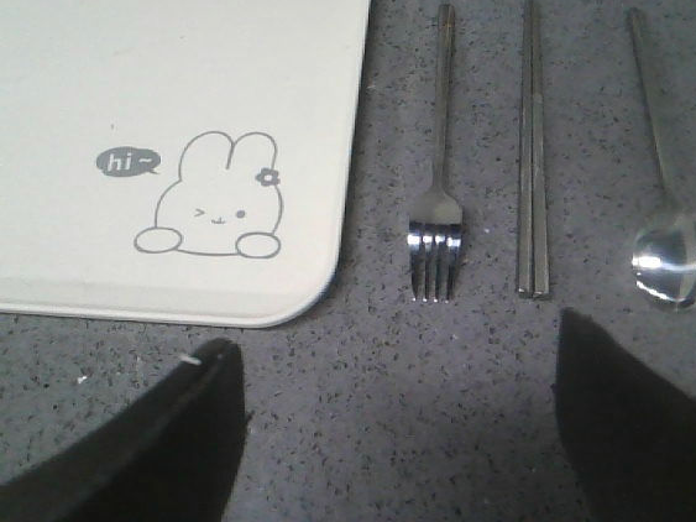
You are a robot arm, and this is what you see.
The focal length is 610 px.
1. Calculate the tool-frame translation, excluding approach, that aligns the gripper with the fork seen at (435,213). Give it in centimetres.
1.6 cm to the right, 3.0 cm down.
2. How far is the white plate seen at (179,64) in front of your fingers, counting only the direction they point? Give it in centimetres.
24.5 cm.
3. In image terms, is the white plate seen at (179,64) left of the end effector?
Yep.
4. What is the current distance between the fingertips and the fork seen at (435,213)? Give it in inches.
6.7 in.
